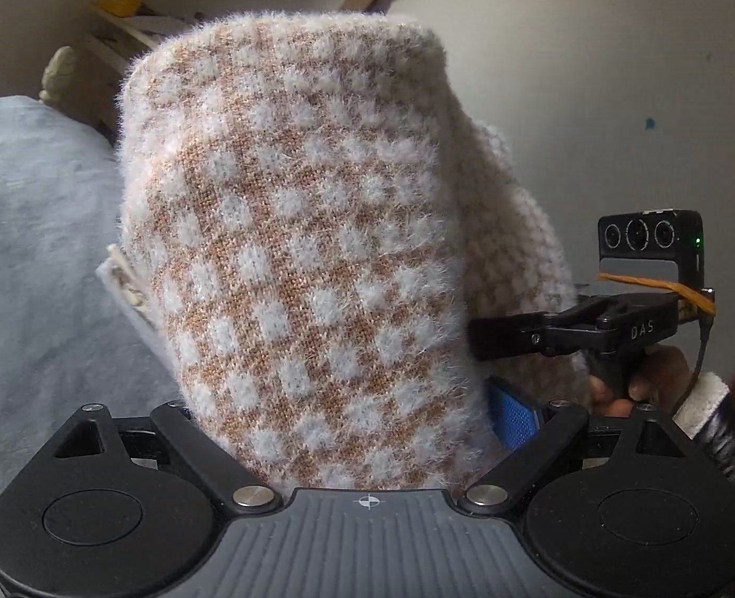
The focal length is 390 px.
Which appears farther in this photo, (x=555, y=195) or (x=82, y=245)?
(x=555, y=195)

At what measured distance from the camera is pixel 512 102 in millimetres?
1328

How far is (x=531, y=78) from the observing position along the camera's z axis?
1.276 m

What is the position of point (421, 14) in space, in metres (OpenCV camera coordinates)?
(0.211, -1.117, 1.258)

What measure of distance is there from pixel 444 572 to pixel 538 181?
5.293 feet

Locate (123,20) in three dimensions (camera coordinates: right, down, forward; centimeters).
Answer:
(-89.6, -100.3, 96.3)

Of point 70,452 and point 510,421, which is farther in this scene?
point 510,421

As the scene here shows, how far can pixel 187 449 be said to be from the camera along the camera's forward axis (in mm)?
75

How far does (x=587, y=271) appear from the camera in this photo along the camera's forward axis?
59.58 inches

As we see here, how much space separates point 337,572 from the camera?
4.5 centimetres

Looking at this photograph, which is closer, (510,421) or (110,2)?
(510,421)

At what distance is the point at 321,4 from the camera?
1286 mm

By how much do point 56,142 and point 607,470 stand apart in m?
0.935

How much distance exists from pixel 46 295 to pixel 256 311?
477mm

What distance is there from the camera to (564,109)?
4.239 ft

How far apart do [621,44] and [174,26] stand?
1815 mm

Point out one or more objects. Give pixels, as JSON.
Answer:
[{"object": "grey bedspread", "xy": [16, 216]}, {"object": "checked fuzzy sweater", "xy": [306, 216]}]

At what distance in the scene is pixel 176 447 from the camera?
75mm
